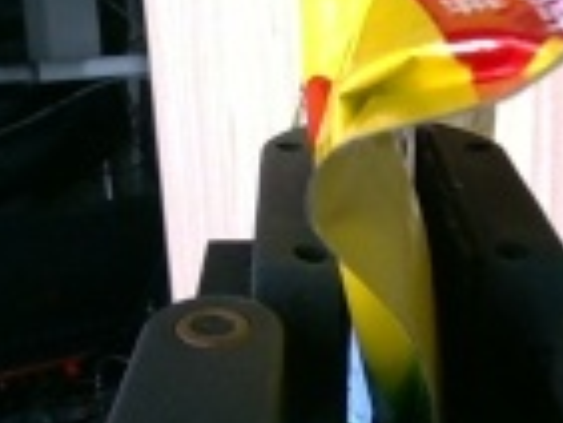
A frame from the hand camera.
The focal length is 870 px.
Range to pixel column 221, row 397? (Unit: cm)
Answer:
About 6.8 cm
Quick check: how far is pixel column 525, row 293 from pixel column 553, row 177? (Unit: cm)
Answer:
About 22.2 cm
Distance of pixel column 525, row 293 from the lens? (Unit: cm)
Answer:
About 8.0 cm
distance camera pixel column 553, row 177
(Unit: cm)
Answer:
About 29.0 cm
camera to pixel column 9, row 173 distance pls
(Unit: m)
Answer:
About 1.979 m
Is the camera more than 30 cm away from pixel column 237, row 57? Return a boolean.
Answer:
True
